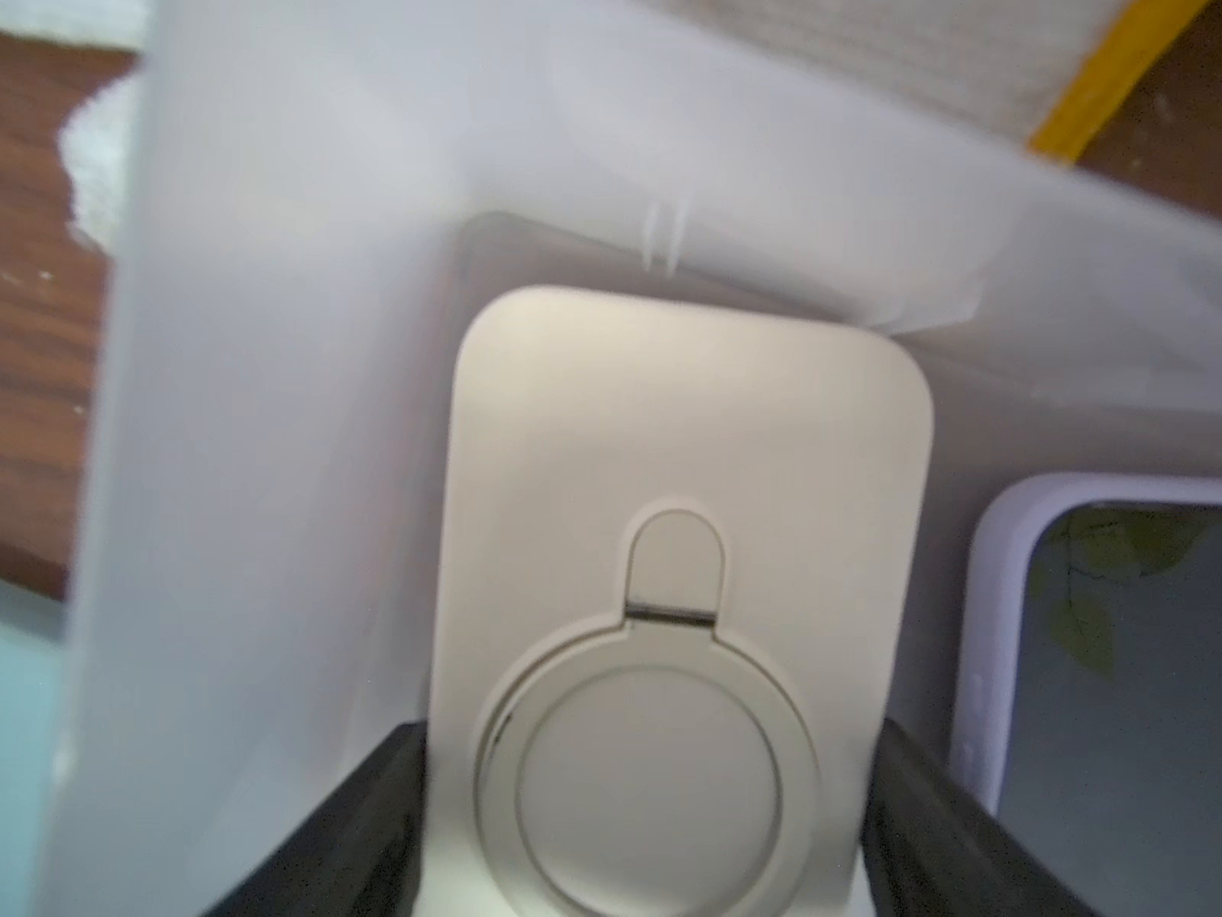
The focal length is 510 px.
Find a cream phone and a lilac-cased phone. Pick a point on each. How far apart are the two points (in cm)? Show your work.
Cream phone: at (682, 412), depth ≈ 7.5 cm
Lilac-cased phone: at (1136, 699), depth ≈ 9.7 cm
Gap in the image plane ≈ 10.1 cm
Depth gap = 9.7 - 7.5 = 2.2 cm
Straight-line distance = √(gap in the image plane² + depth gap²) = √(10.1² + 2.2²) = 10.3 cm
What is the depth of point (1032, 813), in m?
0.10
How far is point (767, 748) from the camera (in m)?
0.08
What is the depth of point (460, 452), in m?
0.08
